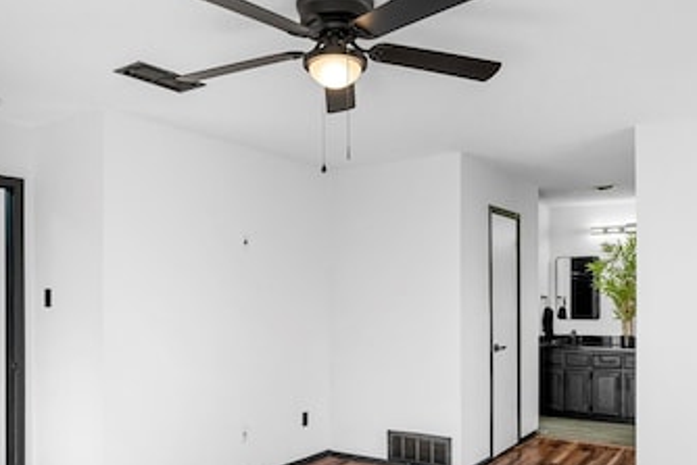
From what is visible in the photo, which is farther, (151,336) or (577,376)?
(577,376)

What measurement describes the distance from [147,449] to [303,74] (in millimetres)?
2461

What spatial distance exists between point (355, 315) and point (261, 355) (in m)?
0.98

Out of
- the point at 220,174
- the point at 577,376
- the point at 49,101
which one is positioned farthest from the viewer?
the point at 577,376

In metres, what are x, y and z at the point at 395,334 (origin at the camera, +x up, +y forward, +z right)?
(-0.85, 5.36, 0.38)

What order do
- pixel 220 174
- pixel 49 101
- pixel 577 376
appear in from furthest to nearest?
pixel 577 376 → pixel 220 174 → pixel 49 101

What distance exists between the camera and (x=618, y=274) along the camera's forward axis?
7335 mm

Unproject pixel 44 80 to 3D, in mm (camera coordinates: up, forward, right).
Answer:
(768, 3445, -1554)

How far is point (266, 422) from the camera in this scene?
4.97 meters

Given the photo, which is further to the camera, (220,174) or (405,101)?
(220,174)

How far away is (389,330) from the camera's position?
540cm

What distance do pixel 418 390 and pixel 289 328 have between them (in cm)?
115

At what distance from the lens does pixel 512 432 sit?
586cm

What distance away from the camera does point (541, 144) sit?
16.1 feet

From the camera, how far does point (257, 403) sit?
490 centimetres

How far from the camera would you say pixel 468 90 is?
12.1 feet

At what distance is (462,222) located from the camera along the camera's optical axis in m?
5.13

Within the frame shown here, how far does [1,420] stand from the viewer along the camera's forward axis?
170 inches

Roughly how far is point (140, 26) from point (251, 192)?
229 cm

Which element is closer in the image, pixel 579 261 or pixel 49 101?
pixel 49 101

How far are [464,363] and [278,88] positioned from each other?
2.60 metres

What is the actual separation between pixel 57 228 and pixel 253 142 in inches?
57.7

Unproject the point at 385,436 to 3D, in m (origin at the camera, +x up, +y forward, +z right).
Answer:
(-1.70, 5.33, 0.30)
